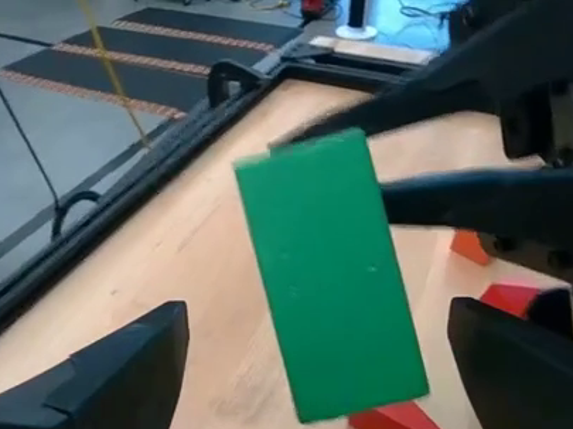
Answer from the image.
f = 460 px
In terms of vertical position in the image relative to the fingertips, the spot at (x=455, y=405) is further down.
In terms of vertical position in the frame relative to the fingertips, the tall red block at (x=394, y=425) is further down.
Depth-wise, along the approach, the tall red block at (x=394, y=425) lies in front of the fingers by 9.7 cm.
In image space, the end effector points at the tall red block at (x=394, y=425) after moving down.
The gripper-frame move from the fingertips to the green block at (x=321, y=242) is 0.1 cm to the right, 2.2 cm up and 0.0 cm forward.
